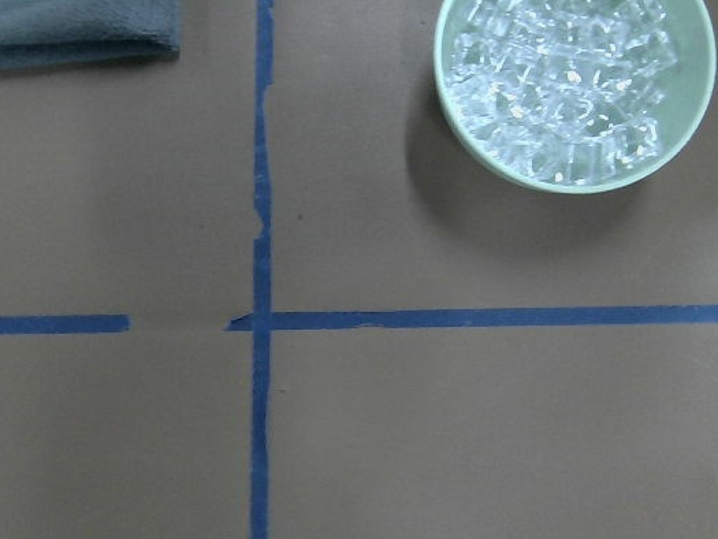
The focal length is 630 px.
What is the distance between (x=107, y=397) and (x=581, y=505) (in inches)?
10.36

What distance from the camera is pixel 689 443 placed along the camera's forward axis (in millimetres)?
350

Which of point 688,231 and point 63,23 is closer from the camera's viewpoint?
point 63,23

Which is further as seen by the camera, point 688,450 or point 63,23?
point 688,450

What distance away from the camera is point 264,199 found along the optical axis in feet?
1.14

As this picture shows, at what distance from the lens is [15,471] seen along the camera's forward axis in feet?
1.09

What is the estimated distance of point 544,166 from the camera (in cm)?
31.9

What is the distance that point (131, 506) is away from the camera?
0.33m

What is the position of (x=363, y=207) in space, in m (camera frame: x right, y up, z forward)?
(0.002, 0.035, 0.351)

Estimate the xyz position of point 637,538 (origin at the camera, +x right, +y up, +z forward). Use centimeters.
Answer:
(15.1, -14.6, 34.5)

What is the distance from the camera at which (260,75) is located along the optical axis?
1.159 ft

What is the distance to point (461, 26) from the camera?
32.0 centimetres

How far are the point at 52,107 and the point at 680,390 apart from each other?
380 mm

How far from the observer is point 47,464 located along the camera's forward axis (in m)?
0.33

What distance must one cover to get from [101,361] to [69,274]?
0.05 metres

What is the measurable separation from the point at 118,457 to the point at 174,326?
0.08 meters

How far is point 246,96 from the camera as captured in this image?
35.2 cm

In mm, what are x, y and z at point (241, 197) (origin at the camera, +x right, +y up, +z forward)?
(-65, 40, 348)

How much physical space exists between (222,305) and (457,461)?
0.503 feet

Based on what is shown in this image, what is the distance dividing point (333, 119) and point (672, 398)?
0.24 meters
